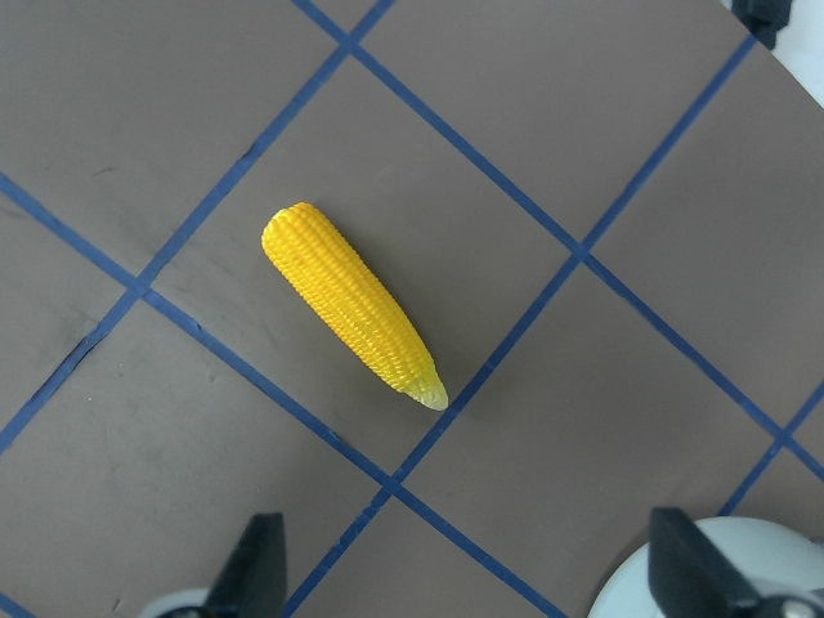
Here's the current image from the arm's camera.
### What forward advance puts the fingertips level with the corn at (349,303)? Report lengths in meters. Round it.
0.25 meters ahead.

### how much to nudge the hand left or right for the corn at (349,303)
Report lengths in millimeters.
Roughly 58 millimeters to the left for the corn at (349,303).

